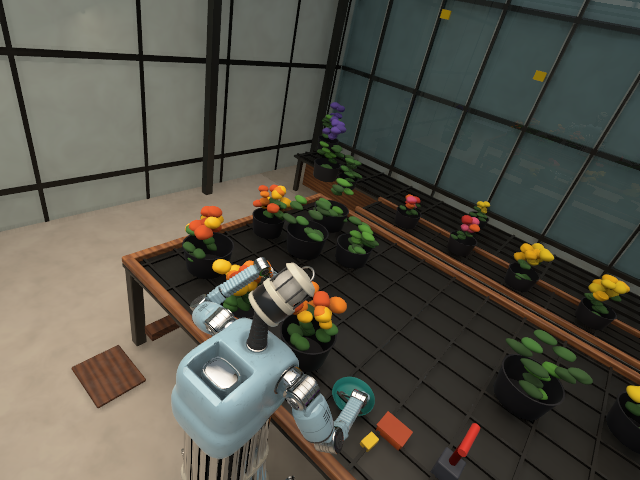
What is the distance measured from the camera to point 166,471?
216.1cm

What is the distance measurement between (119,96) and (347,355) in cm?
345.3

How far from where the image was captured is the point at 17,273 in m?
3.185

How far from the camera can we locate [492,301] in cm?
291.2

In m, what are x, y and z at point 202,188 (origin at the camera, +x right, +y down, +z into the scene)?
(-1.559, -0.683, 4.966)

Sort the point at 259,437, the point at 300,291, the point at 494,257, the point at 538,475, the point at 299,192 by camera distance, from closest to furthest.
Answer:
the point at 300,291 → the point at 259,437 → the point at 538,475 → the point at 494,257 → the point at 299,192

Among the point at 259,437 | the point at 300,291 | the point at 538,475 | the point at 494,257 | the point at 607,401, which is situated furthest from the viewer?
the point at 494,257

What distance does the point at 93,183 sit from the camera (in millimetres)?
4017

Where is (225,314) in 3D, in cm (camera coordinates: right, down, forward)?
(-36.7, 29.0, 145.5)

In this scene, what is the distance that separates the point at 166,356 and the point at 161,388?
10.72 inches

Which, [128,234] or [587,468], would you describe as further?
[128,234]

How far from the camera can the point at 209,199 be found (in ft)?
16.026

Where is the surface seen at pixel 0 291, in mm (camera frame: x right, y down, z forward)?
(-2555, 412, 2993)

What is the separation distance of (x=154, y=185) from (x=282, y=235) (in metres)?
2.348

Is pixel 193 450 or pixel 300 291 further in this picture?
pixel 193 450

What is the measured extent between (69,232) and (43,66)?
1527 millimetres

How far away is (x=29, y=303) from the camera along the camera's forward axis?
2.952 meters

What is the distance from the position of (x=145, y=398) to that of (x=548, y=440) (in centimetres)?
241.9

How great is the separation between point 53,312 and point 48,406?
2.798 ft

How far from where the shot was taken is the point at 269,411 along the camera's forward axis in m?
1.325

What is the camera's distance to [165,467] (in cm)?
217.7

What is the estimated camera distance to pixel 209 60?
4109 mm
